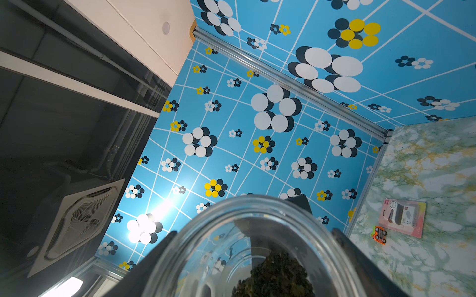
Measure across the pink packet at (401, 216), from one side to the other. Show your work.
True span ≈ 9.2 cm
Edge pixels: (399, 231), (404, 200)
Apparent span = √((404 - 399)² + (231 - 200)²) = 31 px
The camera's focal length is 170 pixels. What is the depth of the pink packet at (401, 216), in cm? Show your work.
Distance = focal length × true span / apparent span = 170 × 9.2 / 31 = 50.5 cm
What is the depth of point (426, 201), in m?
0.472
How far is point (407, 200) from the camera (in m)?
0.520
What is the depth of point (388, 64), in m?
0.451
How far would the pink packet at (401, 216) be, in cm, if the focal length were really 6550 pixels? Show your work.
Distance = focal length × true span / apparent span = 6550 × 9.2 / 31 = 1943.9 cm
